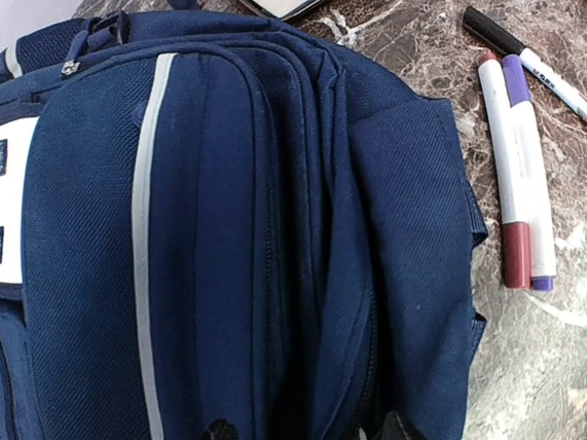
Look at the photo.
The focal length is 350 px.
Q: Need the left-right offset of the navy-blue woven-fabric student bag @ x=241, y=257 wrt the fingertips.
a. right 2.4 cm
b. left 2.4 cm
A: b
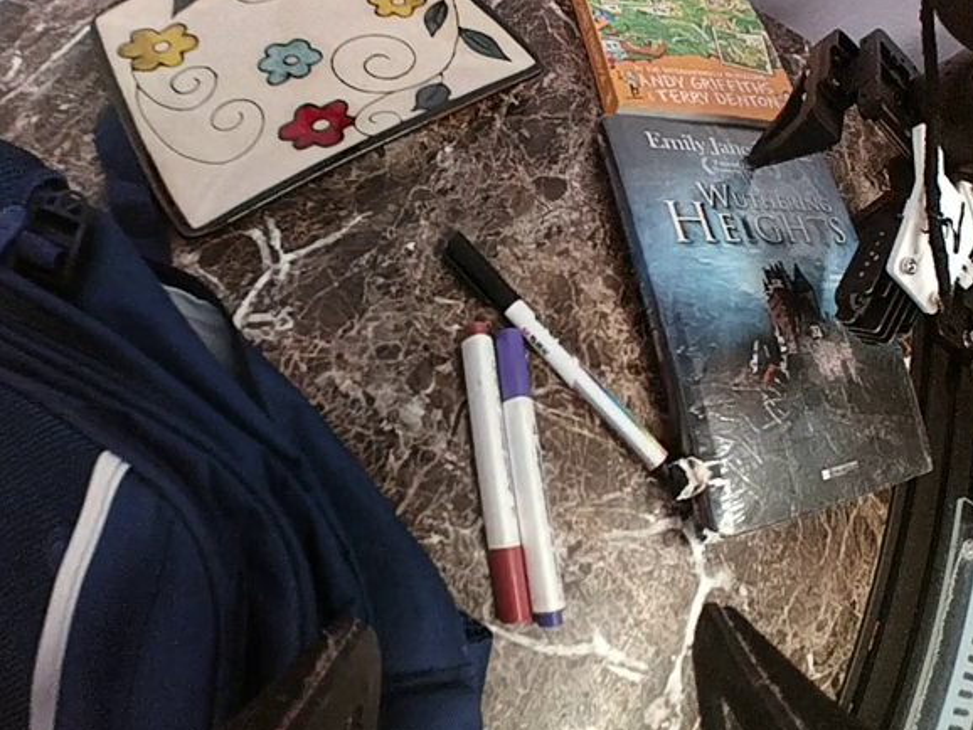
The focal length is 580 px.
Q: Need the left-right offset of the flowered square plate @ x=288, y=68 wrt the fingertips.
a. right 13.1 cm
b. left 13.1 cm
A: b
